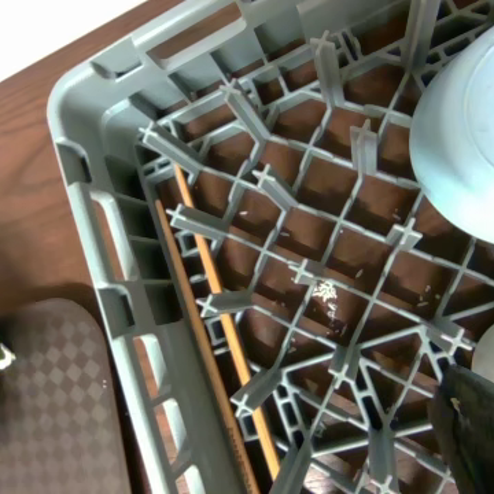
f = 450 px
- What is the projected distance from the fingertips to the thin wooden chopstick located at x=228, y=323 along the approach direction (centimetres)? Digits only.
= 18.3
- Is the gripper currently to the right of the thin wooden chopstick located at x=228, y=323, so that it must move left?
= No.
